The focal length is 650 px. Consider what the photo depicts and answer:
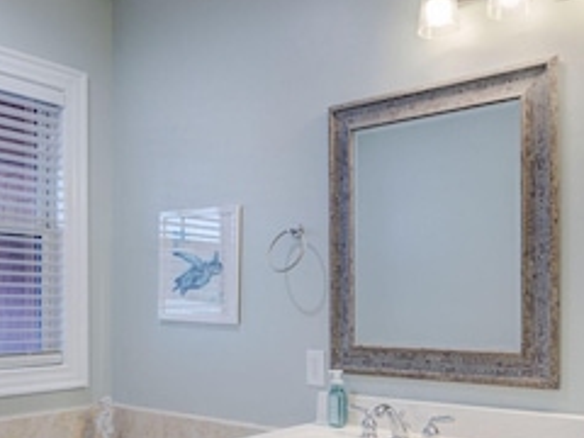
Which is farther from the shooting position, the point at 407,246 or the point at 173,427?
the point at 173,427

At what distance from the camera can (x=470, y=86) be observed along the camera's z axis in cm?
192

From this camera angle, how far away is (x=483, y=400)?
178 centimetres

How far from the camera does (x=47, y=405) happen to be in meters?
2.63

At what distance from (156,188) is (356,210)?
101 cm

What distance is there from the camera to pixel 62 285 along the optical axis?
109 inches

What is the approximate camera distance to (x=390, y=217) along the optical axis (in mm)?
2047

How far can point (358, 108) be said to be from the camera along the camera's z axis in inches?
84.5

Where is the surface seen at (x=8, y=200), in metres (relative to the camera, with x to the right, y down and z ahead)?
(-1.13, -0.06, 2.68)

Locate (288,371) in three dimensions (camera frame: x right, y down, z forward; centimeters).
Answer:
(-1, 54, 223)

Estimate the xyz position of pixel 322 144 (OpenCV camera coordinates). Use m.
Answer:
(0.11, -0.23, 2.24)

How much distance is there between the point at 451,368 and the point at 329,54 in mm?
1109

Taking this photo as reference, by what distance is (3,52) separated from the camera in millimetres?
2670

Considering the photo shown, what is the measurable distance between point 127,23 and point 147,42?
183 millimetres

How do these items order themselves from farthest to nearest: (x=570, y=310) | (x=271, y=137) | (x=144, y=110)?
(x=144, y=110), (x=271, y=137), (x=570, y=310)

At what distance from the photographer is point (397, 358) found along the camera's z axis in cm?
196

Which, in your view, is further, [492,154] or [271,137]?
[271,137]

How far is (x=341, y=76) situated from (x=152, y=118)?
969mm

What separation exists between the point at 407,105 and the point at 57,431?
6.19 ft

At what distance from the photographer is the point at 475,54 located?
1.94 meters

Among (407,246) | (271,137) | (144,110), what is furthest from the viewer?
(144,110)

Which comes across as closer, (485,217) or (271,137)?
(485,217)

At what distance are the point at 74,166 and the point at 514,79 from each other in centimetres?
184
